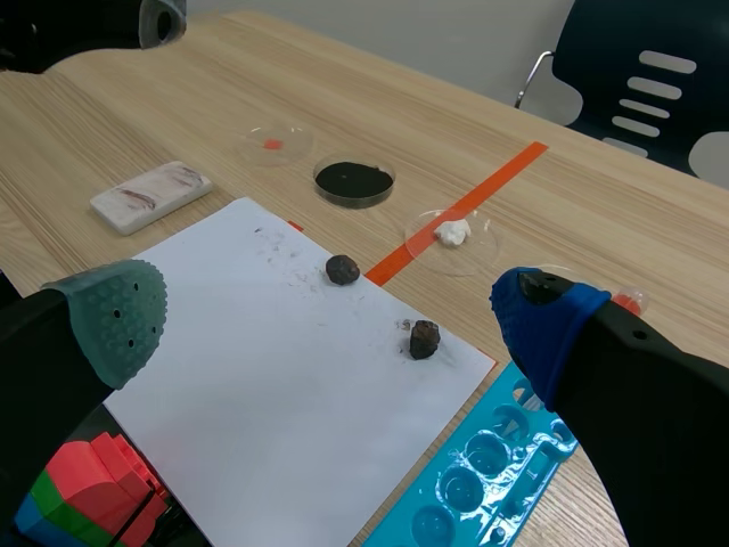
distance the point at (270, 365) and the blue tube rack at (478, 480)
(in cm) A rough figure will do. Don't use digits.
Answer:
sixteen centimetres
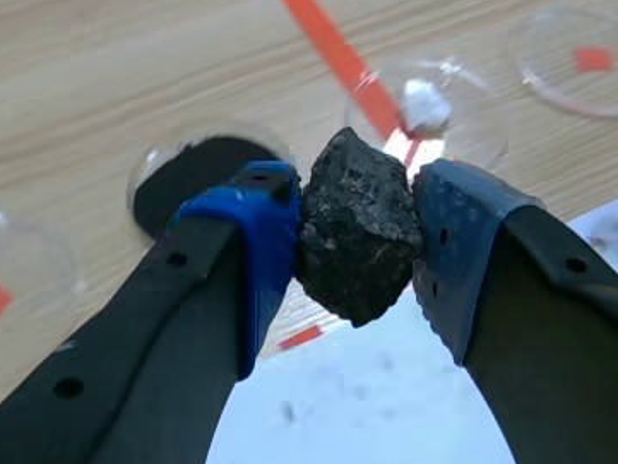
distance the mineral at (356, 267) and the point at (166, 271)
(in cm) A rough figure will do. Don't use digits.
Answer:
four centimetres
